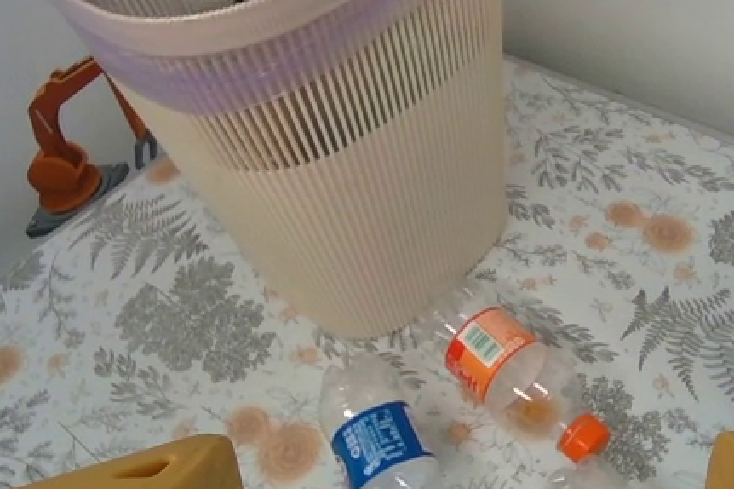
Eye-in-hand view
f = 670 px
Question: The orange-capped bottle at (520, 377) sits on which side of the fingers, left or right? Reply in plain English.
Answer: With respect to the fingers, the orange-capped bottle at (520, 377) is located on the right.

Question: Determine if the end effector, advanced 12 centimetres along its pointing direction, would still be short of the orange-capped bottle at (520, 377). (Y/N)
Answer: Y

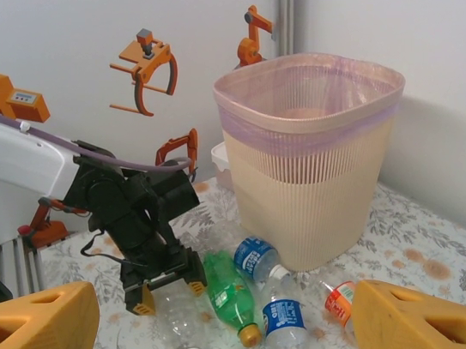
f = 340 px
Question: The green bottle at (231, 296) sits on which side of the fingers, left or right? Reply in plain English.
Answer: With respect to the fingers, the green bottle at (231, 296) is located on the right.

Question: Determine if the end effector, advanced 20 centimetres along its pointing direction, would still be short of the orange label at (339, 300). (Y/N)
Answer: Y

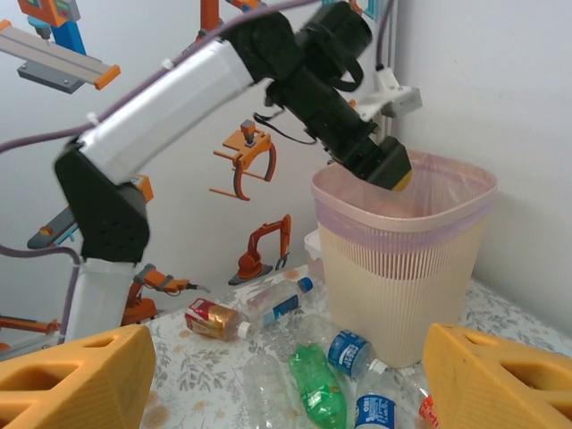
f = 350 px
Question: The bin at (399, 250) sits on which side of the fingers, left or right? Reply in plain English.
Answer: With respect to the fingers, the bin at (399, 250) is located on the right.

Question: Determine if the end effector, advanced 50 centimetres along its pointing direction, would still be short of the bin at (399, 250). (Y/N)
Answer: N

